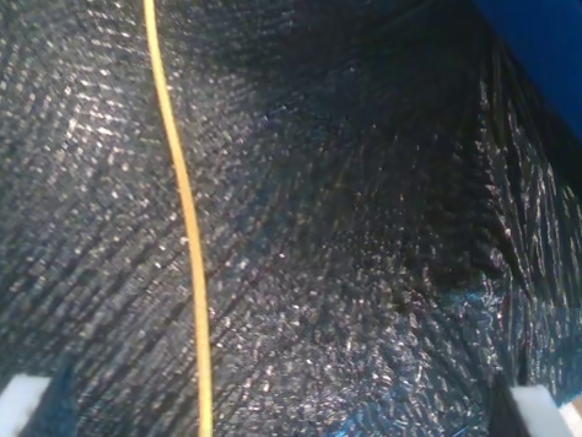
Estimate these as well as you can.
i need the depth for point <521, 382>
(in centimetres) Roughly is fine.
38 cm.

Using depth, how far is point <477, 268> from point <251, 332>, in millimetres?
124 mm.

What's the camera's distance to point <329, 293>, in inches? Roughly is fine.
16 in.

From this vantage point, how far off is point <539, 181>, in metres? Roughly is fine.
0.42 m.

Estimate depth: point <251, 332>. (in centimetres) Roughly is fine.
39 cm.

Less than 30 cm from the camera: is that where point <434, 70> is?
No.

